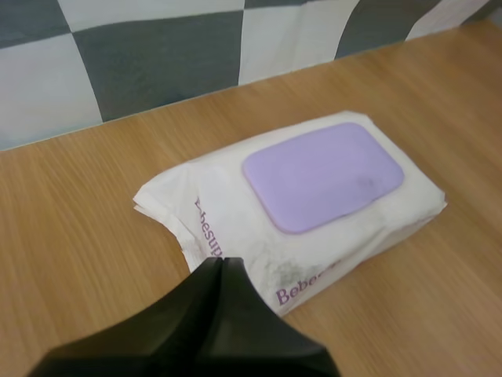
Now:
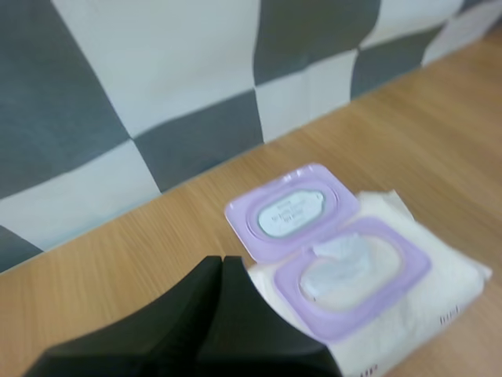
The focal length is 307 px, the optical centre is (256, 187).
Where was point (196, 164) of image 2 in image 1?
[154, 92]
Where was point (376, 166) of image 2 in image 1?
hidden
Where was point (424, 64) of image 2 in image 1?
[407, 41]
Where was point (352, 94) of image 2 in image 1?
[338, 53]
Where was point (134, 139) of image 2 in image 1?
[74, 33]
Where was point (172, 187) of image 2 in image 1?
[118, 116]
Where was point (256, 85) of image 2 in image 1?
[246, 6]
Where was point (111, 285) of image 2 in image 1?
[21, 229]
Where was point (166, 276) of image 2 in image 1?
[103, 225]
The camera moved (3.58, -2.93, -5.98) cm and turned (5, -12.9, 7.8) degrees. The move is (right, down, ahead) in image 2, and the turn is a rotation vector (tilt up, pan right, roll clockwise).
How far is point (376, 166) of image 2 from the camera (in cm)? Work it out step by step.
In image 1: hidden, so can't triangulate
Estimated depth ≈ 38.9 cm
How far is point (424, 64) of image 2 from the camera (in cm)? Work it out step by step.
In image 1: (407, 41)
Lens distortion: small
With the camera's turn undone = (407, 41) rotated by (-5, 12.9, -7.8) degrees = (473, 29)
Disparity in x = 473 - 424 = 49 px
Pixels from centre = 473 - 256 = 217 px
Depth = (focal length * move right - pixels from centre * move ahead) / disparity = (307 * 3.58 - 217 * (-5.98)) / 49 = (1099.06 - (-1297.66)) / 49 = 2396.72 / 49 = 48.9 cm
